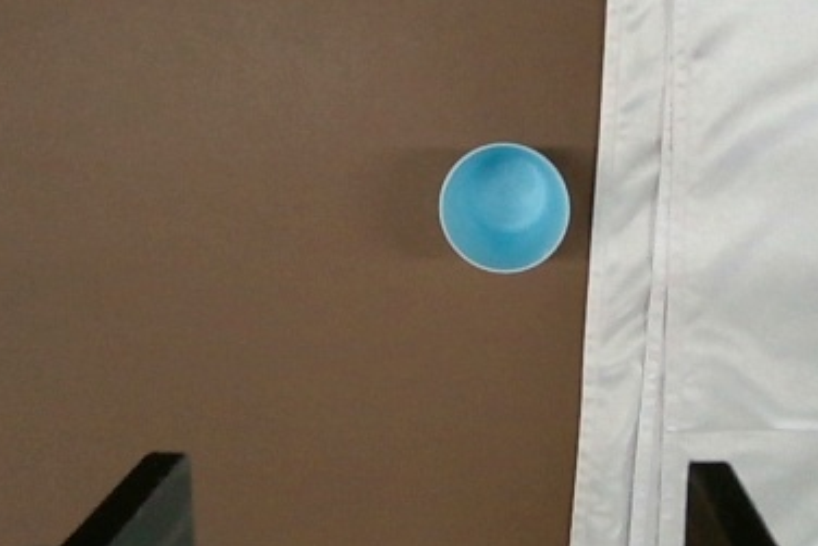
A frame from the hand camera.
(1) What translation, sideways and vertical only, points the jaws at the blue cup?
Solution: 1.6 centimetres to the right; 1.6 centimetres up
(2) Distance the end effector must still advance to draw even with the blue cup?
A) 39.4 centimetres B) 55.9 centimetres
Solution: A)
